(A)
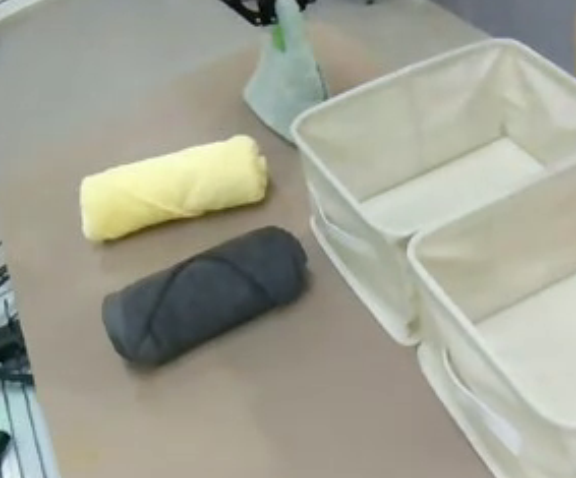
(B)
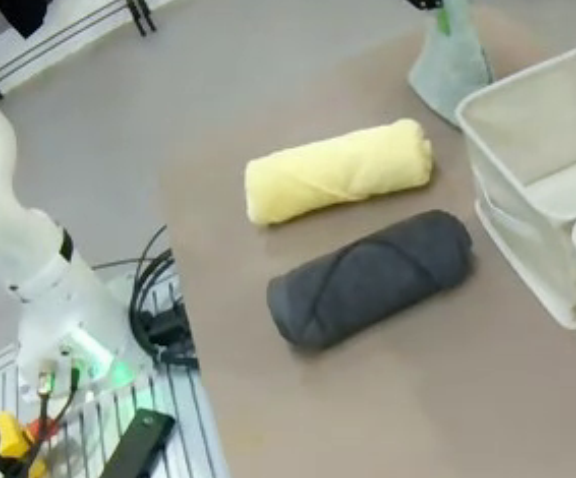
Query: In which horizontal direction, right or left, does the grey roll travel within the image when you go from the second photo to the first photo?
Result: left
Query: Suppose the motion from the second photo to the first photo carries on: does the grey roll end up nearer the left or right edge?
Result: left
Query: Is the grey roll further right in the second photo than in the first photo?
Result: yes
